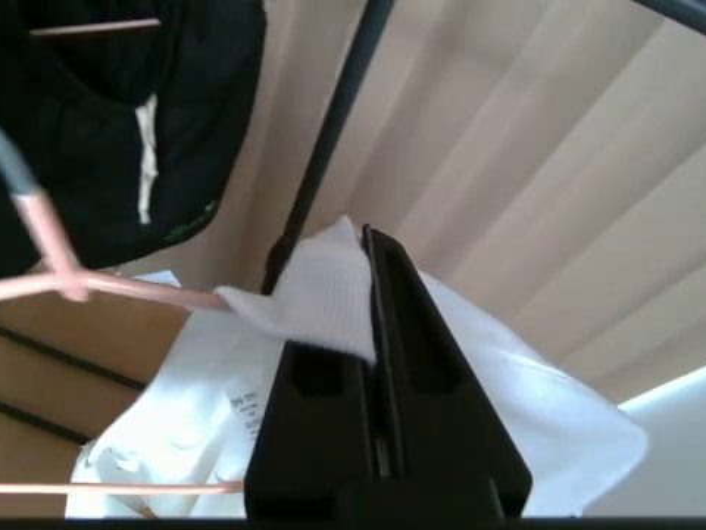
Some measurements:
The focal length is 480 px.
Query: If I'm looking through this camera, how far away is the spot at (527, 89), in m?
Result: Somewhere near 0.790 m.
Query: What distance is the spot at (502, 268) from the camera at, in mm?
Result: Roughly 1089 mm.
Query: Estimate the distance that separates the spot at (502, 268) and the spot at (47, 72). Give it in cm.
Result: I'd say 93.3 cm.
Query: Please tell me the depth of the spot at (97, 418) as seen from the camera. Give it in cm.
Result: Approximately 111.1 cm.
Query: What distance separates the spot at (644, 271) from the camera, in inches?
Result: The depth is 39.5 in.
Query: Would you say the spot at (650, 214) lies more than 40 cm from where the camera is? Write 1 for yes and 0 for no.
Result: 1
